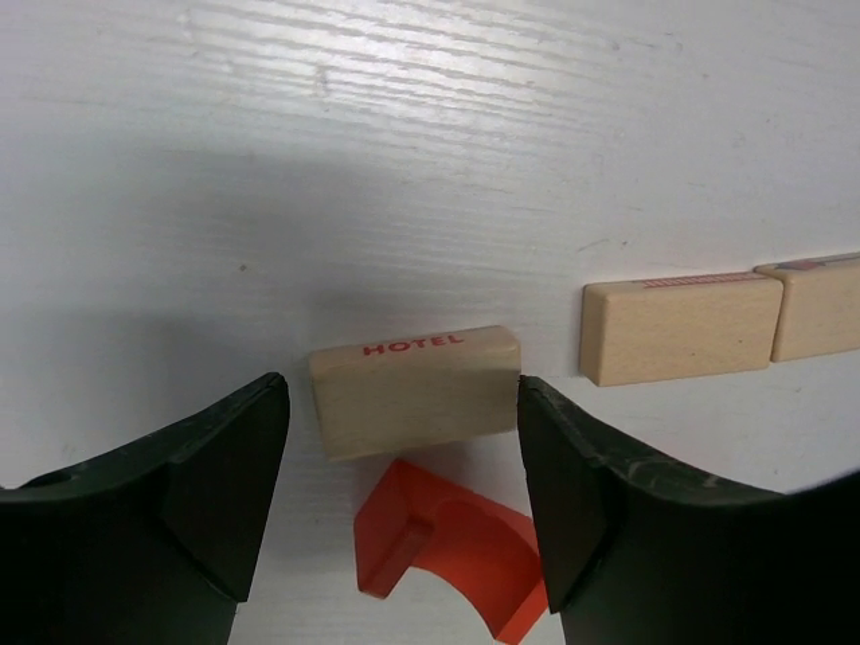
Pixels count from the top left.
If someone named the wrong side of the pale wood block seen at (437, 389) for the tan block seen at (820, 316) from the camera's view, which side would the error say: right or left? left
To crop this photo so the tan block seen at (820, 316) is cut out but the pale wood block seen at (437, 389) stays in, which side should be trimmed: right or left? right
